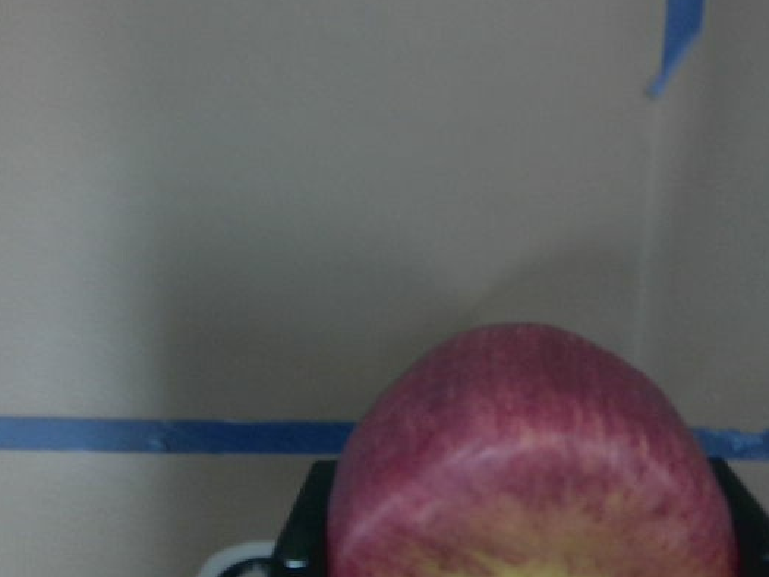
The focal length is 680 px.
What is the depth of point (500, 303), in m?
0.169
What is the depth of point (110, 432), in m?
0.171
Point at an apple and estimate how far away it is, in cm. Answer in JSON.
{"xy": [522, 462], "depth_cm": 11.9}
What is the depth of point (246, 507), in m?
0.173
